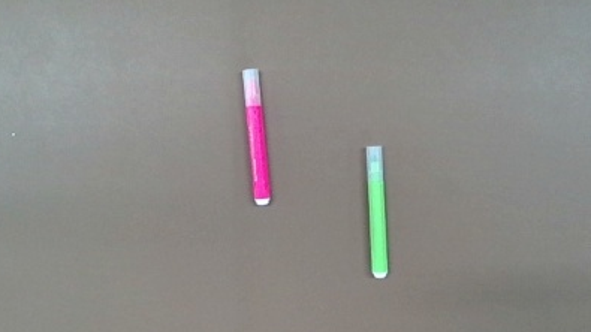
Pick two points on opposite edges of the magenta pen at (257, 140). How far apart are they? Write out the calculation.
Actual size ≈ 13.5 cm
Endpoints: (251, 69), (263, 206)
Size in the image = √((263 − 251)² + (206 − 69)²) = 138 px
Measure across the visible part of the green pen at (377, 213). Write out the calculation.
Actual size ≈ 13.1 cm
Endpoints: (374, 146), (380, 276)
Size in the image = √((380 − 374)² + (276 − 146)²) = 130 px
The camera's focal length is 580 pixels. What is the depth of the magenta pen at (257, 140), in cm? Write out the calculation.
Depth = focal length × actual size ÷ size in the image = 580 × 13.5 ÷ 138 = 56.7 cm
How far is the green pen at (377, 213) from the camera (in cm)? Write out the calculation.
Depth = focal length × actual size ÷ size in the image = 580 × 13.1 ÷ 130 = 58.4 cm
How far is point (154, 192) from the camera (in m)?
0.590
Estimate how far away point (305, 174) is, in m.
0.583
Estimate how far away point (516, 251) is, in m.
0.586
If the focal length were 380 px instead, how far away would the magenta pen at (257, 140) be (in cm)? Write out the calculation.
Depth = focal length × actual size ÷ size in the image = 380 × 13.5 ÷ 138 = 37.2 cm
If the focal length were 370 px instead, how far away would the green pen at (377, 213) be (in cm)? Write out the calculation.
Depth = focal length × actual size ÷ size in the image = 370 × 13.1 ÷ 130 = 37.3 cm
